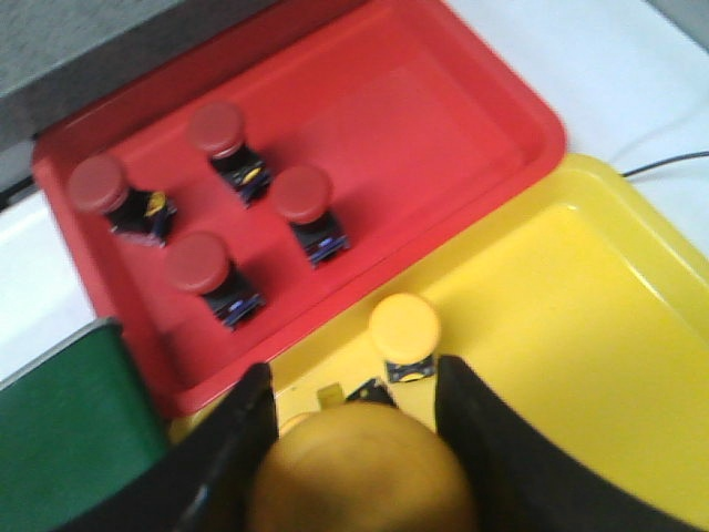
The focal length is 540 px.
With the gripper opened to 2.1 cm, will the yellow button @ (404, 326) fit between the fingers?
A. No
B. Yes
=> A
